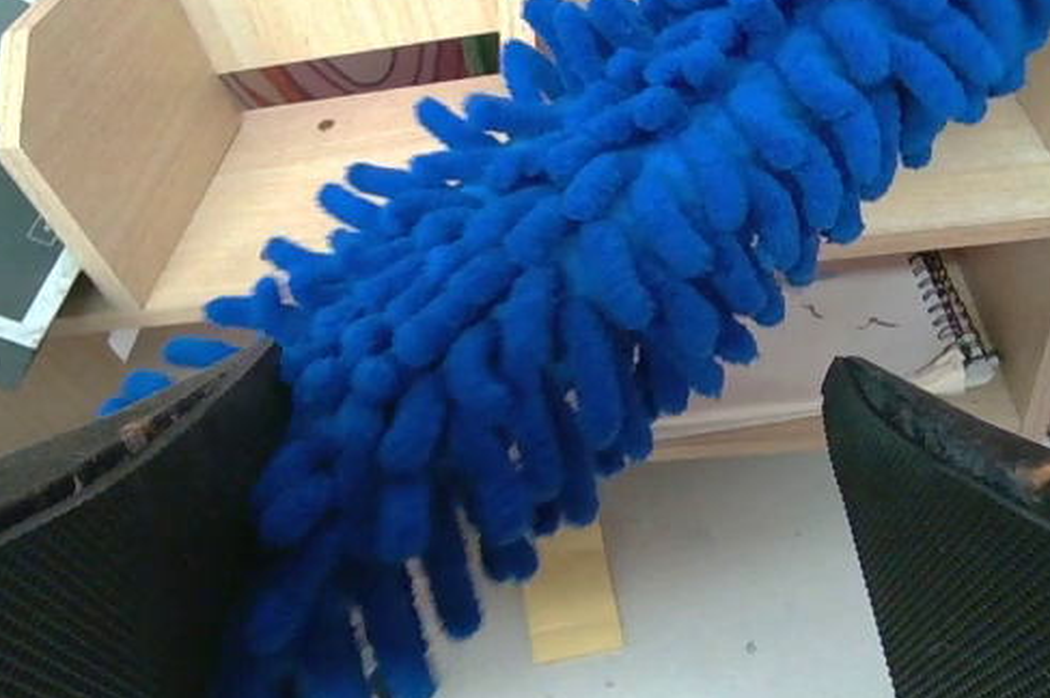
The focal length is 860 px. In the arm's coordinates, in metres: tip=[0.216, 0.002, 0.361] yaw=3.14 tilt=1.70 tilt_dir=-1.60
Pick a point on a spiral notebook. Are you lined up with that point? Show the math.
Spiral notebook: at (895, 313)
Going straight down, the gripper lands at: (555, 369)
Gap right in the picture ≈ 0.124 m
Gap up in the picture ≈ 0.192 m
Picture right, in the arm's axes = (cos(yaw), sin(yaw)) = (cos(3.14), sin(3.14)) = (-1.000, 0.002)
Picture up, in the arm's axes = (-sin(yaw), cos(yaw)) = (-0.002, -1.000)
Move = gap right · picture right + gap up · picture up = 0.124 · (-1.000, 0.002) + 0.192 · (-0.002, -1.000) = (-0.124, -0.192) m
New position = tip + move = (0.216, 0.002) + (-0.124, -0.192) = (0.092, -0.190) m
Length of the move = √((-0.124)² + (-0.192)²) = 0.229 m
Lined up (within 0.02 m)? 0.229 ≥ 0.02, so no
